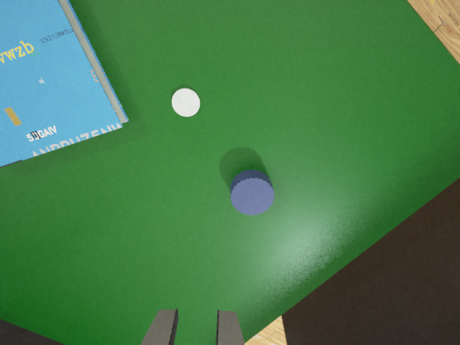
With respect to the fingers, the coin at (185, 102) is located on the left.
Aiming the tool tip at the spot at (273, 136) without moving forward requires 51 mm to the right and 31 mm up.
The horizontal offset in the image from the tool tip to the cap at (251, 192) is 33 mm to the right.
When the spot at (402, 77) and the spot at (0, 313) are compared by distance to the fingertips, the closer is the spot at (402, 77).
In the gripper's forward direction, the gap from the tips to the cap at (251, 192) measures 133 mm.
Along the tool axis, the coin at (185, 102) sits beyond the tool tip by 145 mm.
